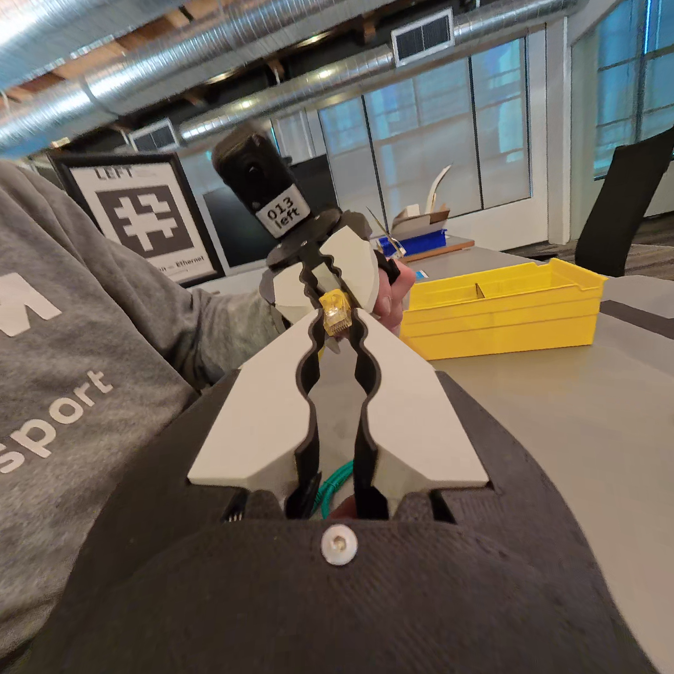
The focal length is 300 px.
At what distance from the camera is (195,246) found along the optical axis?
77.6cm

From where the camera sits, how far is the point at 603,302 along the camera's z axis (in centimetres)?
57.9

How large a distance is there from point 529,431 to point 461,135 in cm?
549.8

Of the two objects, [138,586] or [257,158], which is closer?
[138,586]

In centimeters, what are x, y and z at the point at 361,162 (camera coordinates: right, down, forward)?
(39.8, -276.9, 478.4)

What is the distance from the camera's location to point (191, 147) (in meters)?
4.60

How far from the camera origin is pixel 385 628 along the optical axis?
0.04 m

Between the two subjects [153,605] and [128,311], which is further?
[128,311]

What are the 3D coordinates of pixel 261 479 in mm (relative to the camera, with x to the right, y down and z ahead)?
(-16, 31, 64)

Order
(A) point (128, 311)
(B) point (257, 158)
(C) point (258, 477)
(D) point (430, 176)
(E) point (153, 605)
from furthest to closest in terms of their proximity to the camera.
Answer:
(D) point (430, 176) > (A) point (128, 311) > (B) point (257, 158) > (C) point (258, 477) > (E) point (153, 605)

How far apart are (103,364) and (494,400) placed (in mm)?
453

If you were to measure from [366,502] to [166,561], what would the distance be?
0.809 ft

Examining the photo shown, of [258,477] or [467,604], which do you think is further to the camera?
[258,477]

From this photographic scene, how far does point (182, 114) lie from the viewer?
4.35m

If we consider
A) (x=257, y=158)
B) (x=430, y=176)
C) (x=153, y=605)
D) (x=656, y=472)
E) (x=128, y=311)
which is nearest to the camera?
(x=153, y=605)

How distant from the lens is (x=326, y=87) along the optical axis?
12.856 feet

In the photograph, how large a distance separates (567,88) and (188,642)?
5817mm

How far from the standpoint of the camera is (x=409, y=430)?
7.4 cm

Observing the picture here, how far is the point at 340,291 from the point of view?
15.2 cm

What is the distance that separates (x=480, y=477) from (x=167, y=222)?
0.86 m

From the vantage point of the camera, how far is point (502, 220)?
477.9 centimetres

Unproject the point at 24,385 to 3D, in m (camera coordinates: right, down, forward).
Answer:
(-0.264, 0.042, 0.251)

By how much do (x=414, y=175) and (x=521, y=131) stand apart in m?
1.59
